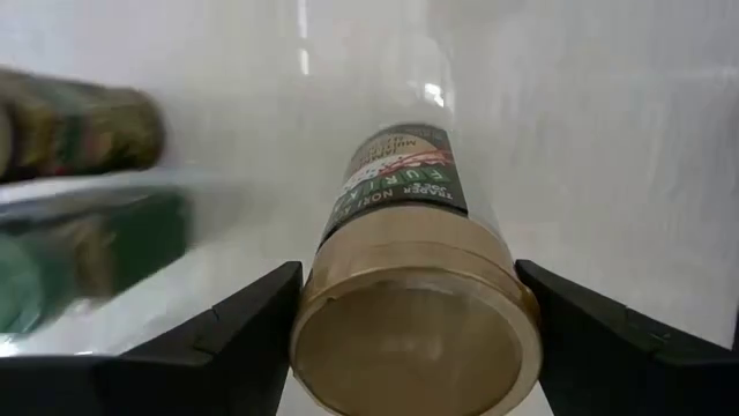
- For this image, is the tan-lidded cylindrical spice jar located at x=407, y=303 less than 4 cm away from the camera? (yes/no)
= No
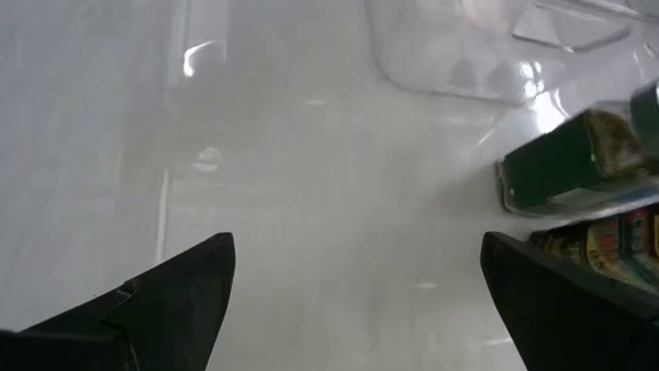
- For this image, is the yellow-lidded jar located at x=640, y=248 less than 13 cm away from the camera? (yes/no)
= No
